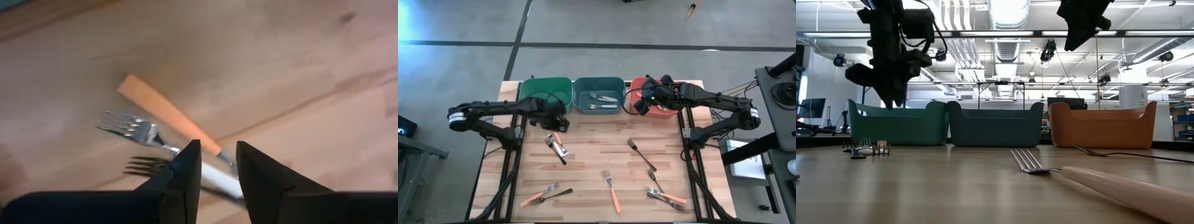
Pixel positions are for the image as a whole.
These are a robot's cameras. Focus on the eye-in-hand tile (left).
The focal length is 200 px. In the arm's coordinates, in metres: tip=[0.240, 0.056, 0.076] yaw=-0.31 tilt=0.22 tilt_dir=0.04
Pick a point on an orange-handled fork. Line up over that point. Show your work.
Orange-handled fork: at (166, 112)
Spot straight below the gripper: (193, 110)
Error right in the picture ≈ -0.025 m
Error up in the picture ≈ 0.002 m
Picture right, in the arm's axes = (cos(yaw), sin(yaw)) = (cos(-0.31), sin(-0.31)) = (0.952, -0.305)
Picture up, in the arm's axes = (-sin(yaw), cos(yaw)) = (0.305, 0.952)
Move = error right × picture right + error up × picture up = -0.025 × (0.952, -0.305) + 0.002 × (0.305, 0.952) = (-0.023, 0.010) m
Target = tip + move = (0.240, 0.056) + (-0.023, 0.010) = (0.217, 0.066) m
Length of the move = √((-0.023)² + 0.010²) = 0.025 m
Lined up to begin with (within 0.02 m)? 0.025 ≥ 0.02, so no
